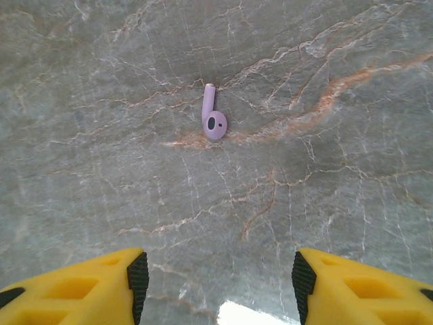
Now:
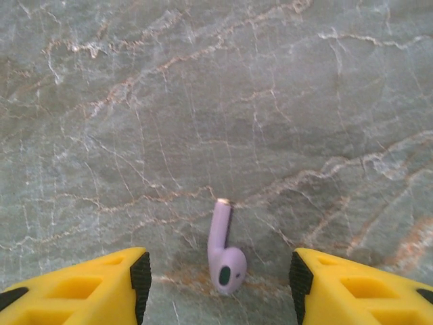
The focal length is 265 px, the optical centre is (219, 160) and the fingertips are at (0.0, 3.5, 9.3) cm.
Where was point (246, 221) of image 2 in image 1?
[226, 98]
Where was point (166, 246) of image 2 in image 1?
[175, 122]
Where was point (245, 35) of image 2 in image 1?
out of view
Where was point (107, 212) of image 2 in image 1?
[133, 107]
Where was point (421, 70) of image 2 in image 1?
out of view
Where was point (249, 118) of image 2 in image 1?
[225, 28]
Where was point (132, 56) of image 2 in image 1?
out of view
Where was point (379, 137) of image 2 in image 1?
[309, 30]
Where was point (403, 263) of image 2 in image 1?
[322, 108]
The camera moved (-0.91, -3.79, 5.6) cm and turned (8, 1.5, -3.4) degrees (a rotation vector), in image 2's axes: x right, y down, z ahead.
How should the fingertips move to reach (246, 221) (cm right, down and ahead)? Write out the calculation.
Match in image 1: (226, 98)
Lens distortion: small
Without the rotation = (226, 98) rotated by (-8, -1.5, 3.4) degrees = (221, 136)
Disparity in y = 136 − 221 = -85 px
Pixels from centre = 136 − 160 = -24 px
Depth = (focal length × move down − pixels from centre × move ahead) ÷ disparity = (265 × (-3.79) − (-24) × 5.6) ÷ (-85) = (-1004.35 − (-134.4)) ÷ (-85) = -869.95 ÷ (-85) = 10.2 cm
Right of the camera = (x − centre x) × depth ÷ focal length = (246 − 219) × 10.2 ÷ 265 = 1.0 cm
Down from the camera = (y − centre y) × depth ÷ focal length = (221 − 160) × 10.2 ÷ 265 = 2.3 cm
Offset = (right, down, depth) − fingertips = (1.0, 2.3, 10.2) − (0.0, 3.5, 9.3) = (1.0, -1.2, 0.9) cm
Between the fingers? maybe
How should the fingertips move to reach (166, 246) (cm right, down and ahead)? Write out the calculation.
Match in image 1: (175, 122)
Lens distortion: small
Without the rotation = (175, 122) rotated by (-8, -1.5, 3.4) degrees = (170, 156)
Disparity in y = 156 − 246 = -90 px
Pixels from centre = 156 − 160 = -4 px
Depth = (focal length × move down − pixels from centre × move ahead) ÷ disparity = (265 × (-3.79) − (-4) × 5.6) ÷ (-90) = (-1004.35 − (-22.4)) ÷ (-90) = -981.95 ÷ (-90) = 10.9 cm
Right of the camera = (x − centre x) × depth ÷ focal length = (166 − 219) × 10.9 ÷ 265 = -2.2 cm
Down from the camera = (y − centre y) × depth ÷ focal length = (246 − 160) × 10.9 ÷ 265 = 3.5 cm
Offset = (right, down, depth) − fingertips = (-2.2, 3.5, 10.9) − (0.0, 3.5, 9.3) = (-2.2, 0.0, 1.6) cm
Between the fingers? maybe
